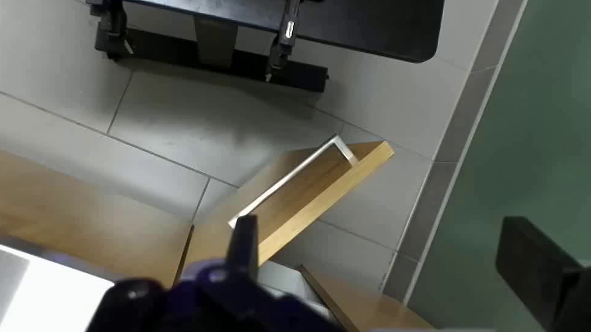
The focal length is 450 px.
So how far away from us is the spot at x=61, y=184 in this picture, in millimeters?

It's roughly 1000 mm from the lens.

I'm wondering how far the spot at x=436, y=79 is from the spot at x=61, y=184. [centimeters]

114.6 cm or so.

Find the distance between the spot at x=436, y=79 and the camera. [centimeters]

About 147.8 cm from the camera.

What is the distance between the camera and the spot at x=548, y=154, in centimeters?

It's roughly 105.9 cm from the lens.

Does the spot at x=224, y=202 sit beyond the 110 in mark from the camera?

no

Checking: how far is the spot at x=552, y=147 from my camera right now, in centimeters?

The depth is 105.6 cm.

